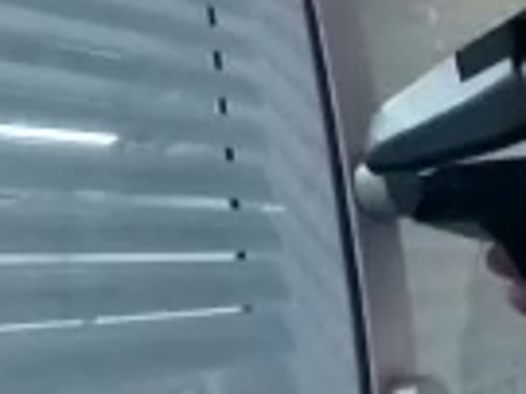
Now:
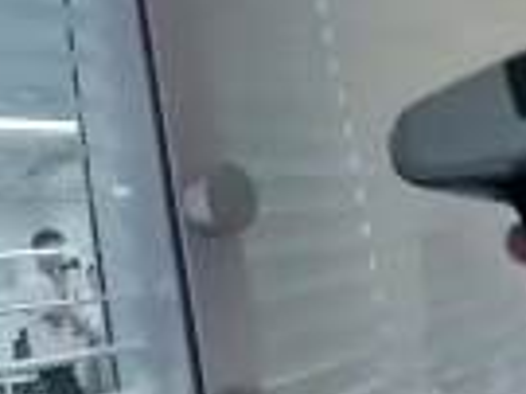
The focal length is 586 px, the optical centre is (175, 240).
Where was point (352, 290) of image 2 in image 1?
[462, 289]
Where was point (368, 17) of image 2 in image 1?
[463, 28]
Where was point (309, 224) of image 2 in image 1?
hidden
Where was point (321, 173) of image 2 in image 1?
hidden
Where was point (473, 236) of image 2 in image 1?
out of view
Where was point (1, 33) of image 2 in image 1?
[162, 0]
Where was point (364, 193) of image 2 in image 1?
hidden
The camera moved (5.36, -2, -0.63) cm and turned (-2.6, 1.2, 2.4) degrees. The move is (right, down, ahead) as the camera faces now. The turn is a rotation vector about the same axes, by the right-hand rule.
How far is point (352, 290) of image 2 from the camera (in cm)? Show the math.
In image 1: (462, 289)
Lens distortion: too large to triangulate
Depth by eye ≈ 30.5 cm
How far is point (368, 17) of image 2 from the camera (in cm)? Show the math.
In image 1: (463, 28)
Lens distortion: too large to triangulate
Depth by eye ≈ 36.6 cm
